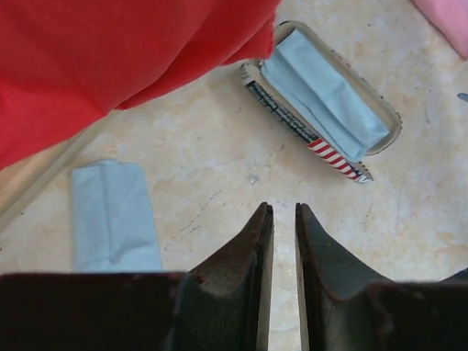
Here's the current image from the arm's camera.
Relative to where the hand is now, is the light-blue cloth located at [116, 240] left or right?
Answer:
Looks like left.
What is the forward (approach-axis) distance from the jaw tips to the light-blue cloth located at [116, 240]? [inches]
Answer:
Still 2.1 inches.
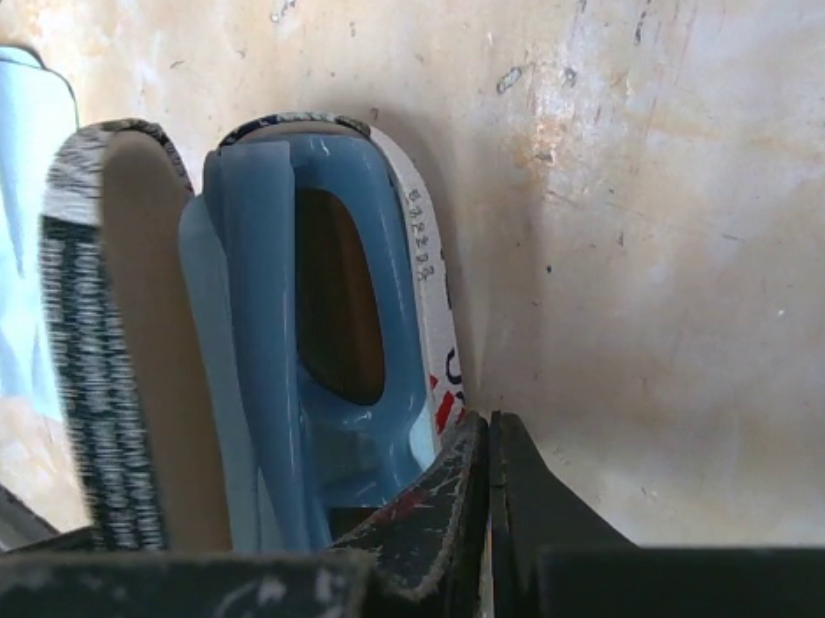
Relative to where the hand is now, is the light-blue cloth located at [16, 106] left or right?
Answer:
Looks like left.
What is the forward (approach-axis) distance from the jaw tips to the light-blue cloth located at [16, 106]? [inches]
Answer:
Still 4.7 inches.
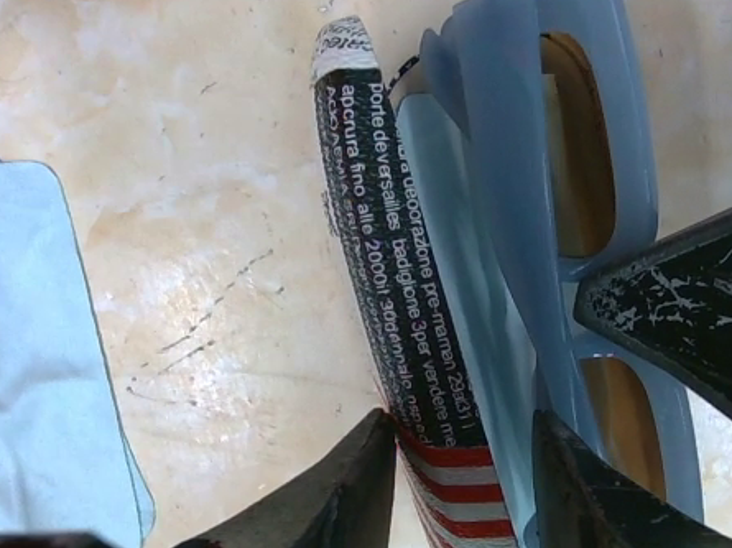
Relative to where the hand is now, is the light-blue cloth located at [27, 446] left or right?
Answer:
Looks like left.
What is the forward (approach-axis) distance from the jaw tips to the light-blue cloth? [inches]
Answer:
Still 1.1 inches.
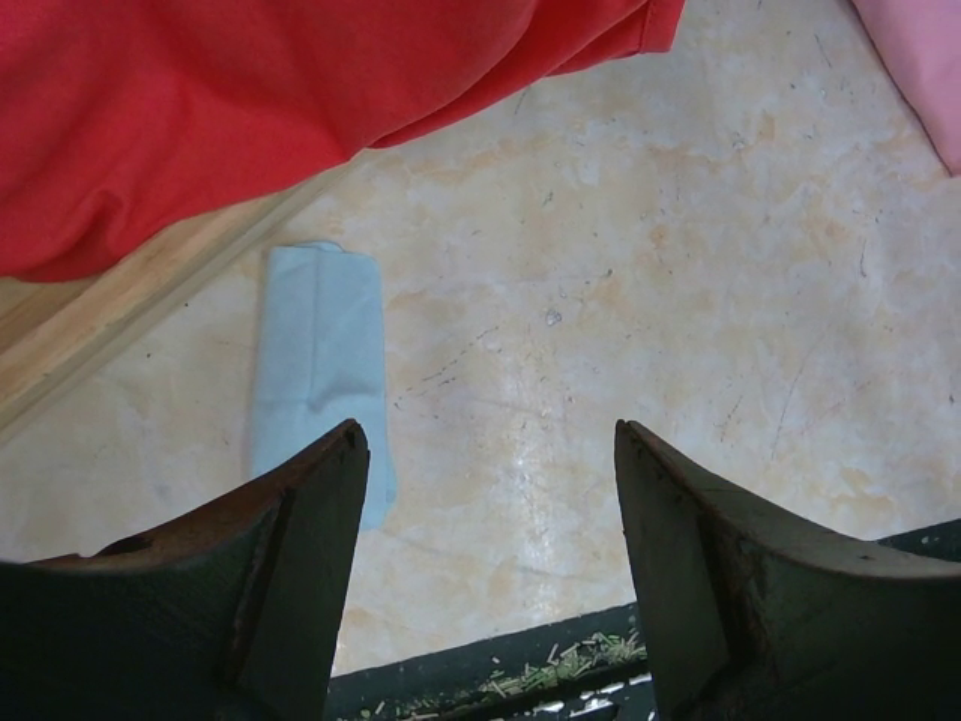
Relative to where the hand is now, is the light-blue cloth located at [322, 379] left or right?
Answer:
Looks like left.
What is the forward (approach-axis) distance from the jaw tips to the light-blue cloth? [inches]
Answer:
Still 3.6 inches.
